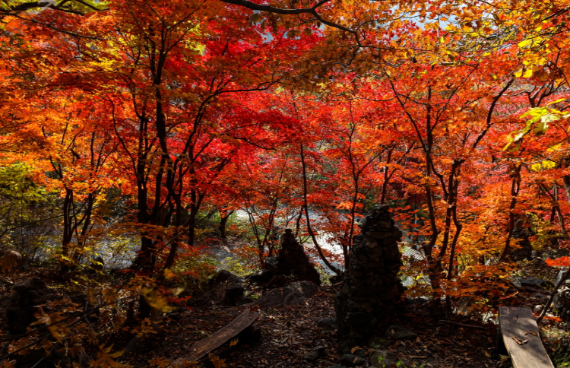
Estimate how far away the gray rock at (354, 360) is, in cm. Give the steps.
Edges: (340, 360), (365, 360)
Real size ≈ 36.1 cm
Apparent size = 365 − 340 = 25 px
Focal length ≈ 300 px
Depth = focal length × real size / apparent size = 300 × 36.1 / 25 = 433.2 cm
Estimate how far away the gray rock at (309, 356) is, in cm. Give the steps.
Edges: (302, 357), (319, 357)
Real size ≈ 27.4 cm
Apparent size = 319 − 302 = 17 px
Depth = focal length × real size / apparent size = 300 × 27.4 / 17 = 483.5 cm
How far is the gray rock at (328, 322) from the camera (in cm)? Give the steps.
Edges: (318, 322), (336, 323)
Real size ≈ 36.8 cm
Apparent size = √((336 − 318)² + (323 − 322)²) = 18 px
Depth = focal length × real size / apparent size = 300 × 36.8 / 18 = 613.3 cm
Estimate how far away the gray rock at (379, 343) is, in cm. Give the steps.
Edges: (370, 341), (389, 344)
Real size ≈ 29.1 cm
Apparent size = √((389 − 370)² + (344 − 341)²) = 19 px
Depth = focal length × real size / apparent size = 300 × 29.1 / 19 = 459.5 cm
